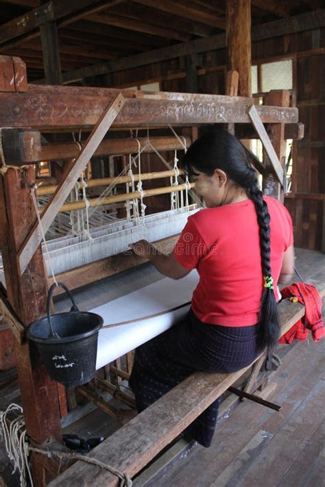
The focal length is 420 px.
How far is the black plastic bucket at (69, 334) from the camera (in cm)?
129.7
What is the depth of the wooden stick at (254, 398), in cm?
249.0
